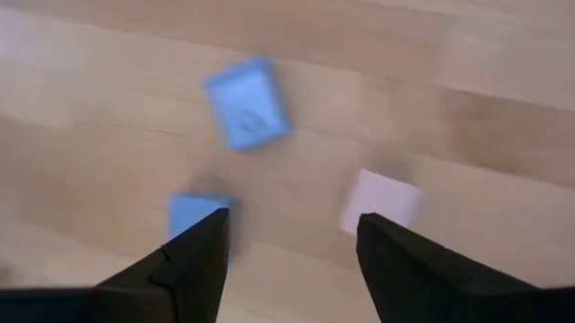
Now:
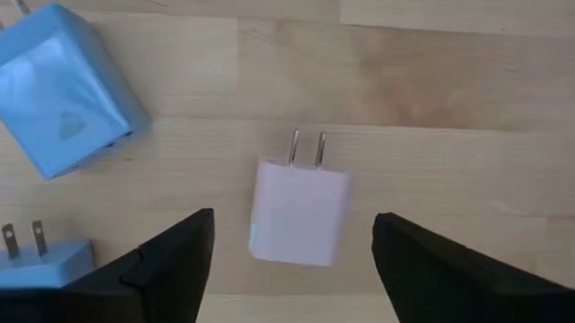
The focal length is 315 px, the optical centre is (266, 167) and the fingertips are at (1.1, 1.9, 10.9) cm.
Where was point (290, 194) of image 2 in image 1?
[374, 193]
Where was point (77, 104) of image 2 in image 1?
[257, 112]
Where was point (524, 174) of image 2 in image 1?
out of view
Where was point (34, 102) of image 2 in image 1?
[235, 106]
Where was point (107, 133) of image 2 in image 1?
[267, 132]
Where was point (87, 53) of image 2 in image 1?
[270, 85]
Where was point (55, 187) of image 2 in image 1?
[227, 158]
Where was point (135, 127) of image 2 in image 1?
[288, 130]
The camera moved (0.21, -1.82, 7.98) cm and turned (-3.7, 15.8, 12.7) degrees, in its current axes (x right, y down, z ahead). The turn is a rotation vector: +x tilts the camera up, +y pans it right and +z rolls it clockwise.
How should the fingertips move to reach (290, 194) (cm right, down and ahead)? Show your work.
In image 1: (374, 193)
Lens distortion: small
With the camera's turn undone = (374, 193) rotated by (3.7, -15.8, -12.7) degrees = (284, 158)
Disparity in y = 158 - 194 = -36 px
Pixels from centre = 158 - 167 = -9 px
Depth = (focal length · move down - pixels from centre · move ahead) / disparity = (315 · (-1.82) - (-9) · 7.98) / (-36) = (-573.3 - (-71.82)) / (-36) = -501.48 / (-36) = 13.9 cm
Right of the camera = (x - centre x) · depth / focal length = (290 - 266) · 13.9 / 315 = 1.1 cm
Down from the camera = (y - centre y) · depth / focal length = (194 - 167) · 13.9 / 315 = 1.2 cm
Offset = (right, down, depth) - fingertips = (1.1, 1.2, 13.9) - (1.1, 1.9, 10.9) = (0.0, -0.7, 3.0) cm
Would the fingertips close on that exact spot? no
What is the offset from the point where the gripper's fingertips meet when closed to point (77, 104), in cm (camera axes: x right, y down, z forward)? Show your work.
In image 1: (257, 112)
Lens distortion: small
With the camera's turn undone = (257, 112) rotated by (3.7, -15.8, -12.7) degrees = (152, 101)
Disparity in x = 152 - 77 = 75 px
Pixels from centre = 152 - 266 = -114 px
Depth = (focal length · move right - pixels from centre · move ahead) / disparity = (315 · 0.21 - (-114) · 7.98) / 75 = (66.15 - (-909.72)) / 75 = 975.87 / 75 = 13.0 cm
Right of the camera = (x - centre x) · depth / focal length = (77 - 266) · 13.0 / 315 = -7.8 cm
Down from the camera = (y - centre y) · depth / focal length = (104 - 167) · 13.0 / 315 = -2.6 cm
Offset = (right, down, depth) - fingertips = (-7.8, -2.6, 13.0) - (1.1, 1.9, 10.9) = (-8.9, -4.5, 2.1) cm
Would the fingertips close on that exact spot? no
